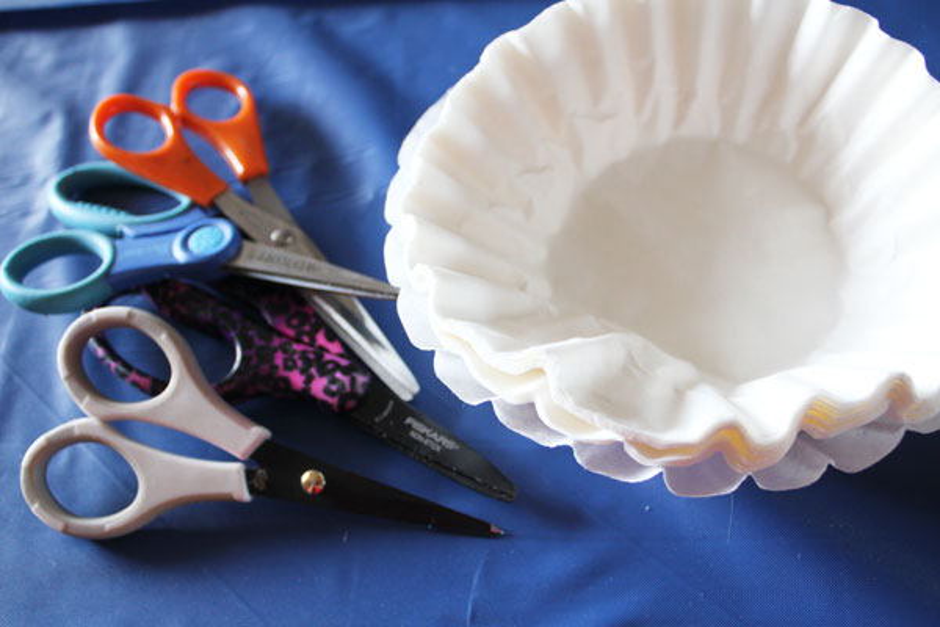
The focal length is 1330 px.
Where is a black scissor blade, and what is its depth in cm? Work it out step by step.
Pixel: (351, 491)
Edge pixels: (251, 456), (502, 532)
Size in pixels = √((502 - 251)² + (532 - 456)²) = 262 px
Real size ≈ 7.1 cm
Distance = focal length × real size / size in pixels = 1330 × 7.1 / 262 = 36.0 cm
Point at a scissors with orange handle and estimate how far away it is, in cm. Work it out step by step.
Pixel: (231, 204)
Edge pixels: (127, 94), (415, 392)
Size in pixels = √((415 - 127)² + (392 - 94)²) = 414 px
Real size ≈ 13.0 cm
Distance = focal length × real size / size in pixels = 1330 × 13.0 / 414 = 41.8 cm
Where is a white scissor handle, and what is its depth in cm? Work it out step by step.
Pixel: (149, 475)
Edge pixels: (21, 477), (246, 485)
Size in pixels = √((246 - 21)² + (485 - 477)²) = 225 px
Real size ≈ 6.2 cm
Distance = focal length × real size / size in pixels = 1330 × 6.2 / 225 = 36.6 cm
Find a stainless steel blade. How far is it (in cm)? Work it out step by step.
Pixel: (342, 306)
Edge pixels: (251, 179), (409, 398)
Size in pixels = √((409 - 251)² + (398 - 179)²) = 270 px
Real size ≈ 8.0 cm
Distance = focal length × real size / size in pixels = 1330 × 8.0 / 270 = 39.4 cm
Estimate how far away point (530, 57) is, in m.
0.378
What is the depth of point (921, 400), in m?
0.309
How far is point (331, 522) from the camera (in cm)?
37.0
